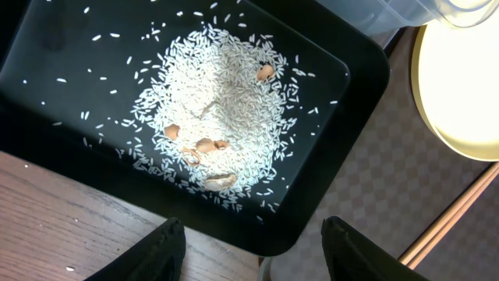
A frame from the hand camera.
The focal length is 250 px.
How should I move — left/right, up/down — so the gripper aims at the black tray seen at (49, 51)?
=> 6.0 in to the left, then 2.0 in up.
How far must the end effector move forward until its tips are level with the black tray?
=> About 5.0 in.
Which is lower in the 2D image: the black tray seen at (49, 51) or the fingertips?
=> The fingertips.
